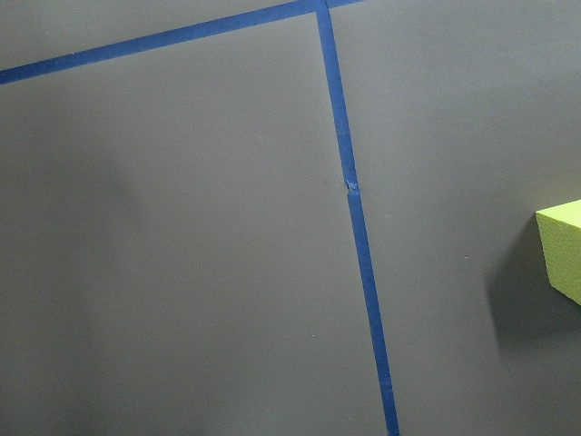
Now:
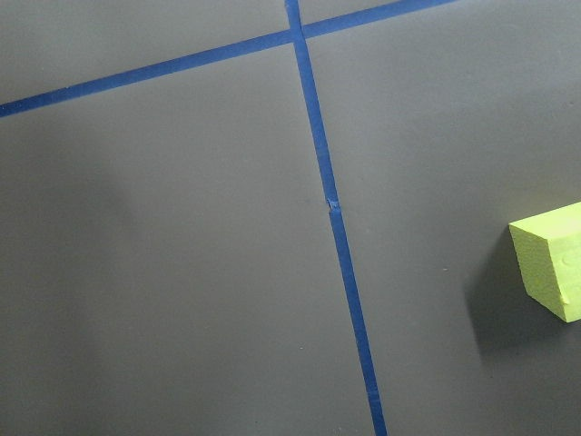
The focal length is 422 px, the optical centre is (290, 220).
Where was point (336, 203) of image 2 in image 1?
[355, 185]
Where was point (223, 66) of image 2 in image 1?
[240, 35]
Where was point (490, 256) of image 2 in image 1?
[514, 245]
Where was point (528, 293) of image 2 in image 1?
[553, 285]
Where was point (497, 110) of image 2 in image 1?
[529, 91]
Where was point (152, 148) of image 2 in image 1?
[161, 121]
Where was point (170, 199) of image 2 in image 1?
[179, 176]
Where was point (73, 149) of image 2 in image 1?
[77, 120]
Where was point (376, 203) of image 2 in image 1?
[397, 187]
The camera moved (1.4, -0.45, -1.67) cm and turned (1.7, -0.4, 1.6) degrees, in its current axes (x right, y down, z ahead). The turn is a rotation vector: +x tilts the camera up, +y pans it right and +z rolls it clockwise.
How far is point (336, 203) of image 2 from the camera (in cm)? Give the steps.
Match in image 1: (355, 185)
Lens distortion: small
Without the rotation = (355, 185) rotated by (-1.7, 0.4, -1.6) degrees = (357, 196)
Disparity in x = 357 - 336 = 21 px
Pixels from centre = 357 - 290 = 67 px
Depth = (focal length * move right - pixels from centre * move ahead) / disparity = (422 * 1.4 - 67 * (-1.67)) / 21 = (590.8 - (-111.89)) / 21 = 702.69 / 21 = 33.5 cm
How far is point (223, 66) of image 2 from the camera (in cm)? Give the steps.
Match in image 1: (240, 35)
Lens distortion: small
Without the rotation = (240, 35) rotated by (-1.7, 0.4, -1.6) degrees = (239, 51)
Disparity in x = 239 - 223 = 16 px
Pixels from centre = 239 - 290 = -51 px
Depth = (focal length * move right - pixels from centre * move ahead) / disparity = (422 * 1.4 - (-51) * (-1.67)) / 16 = (590.8 - 85.17) / 16 = 505.63 / 16 = 31.6 cm
